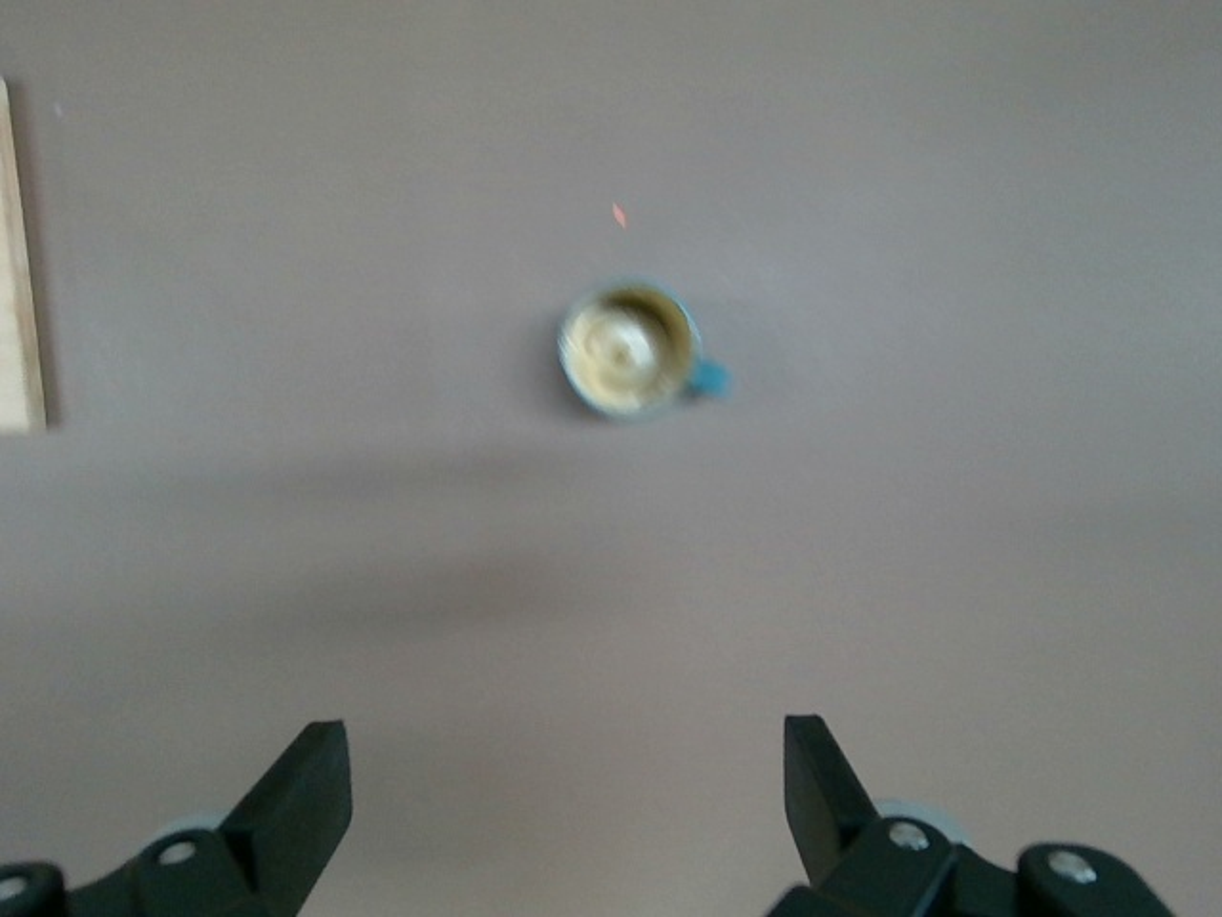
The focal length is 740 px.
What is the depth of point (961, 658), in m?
0.558
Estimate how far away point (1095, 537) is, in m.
0.552
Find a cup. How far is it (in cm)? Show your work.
Pixel: (631, 339)
Opposite edges: (564, 367), (697, 332)
Apparent size = sqrt((697 - 564)^2 + (367 - 332)^2) = 138 px
True size ≈ 9.3 cm
Distance from the camera = focal length * true size / apparent size = 740 * 9.3 / 138 = 49.9 cm
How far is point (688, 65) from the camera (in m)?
0.513
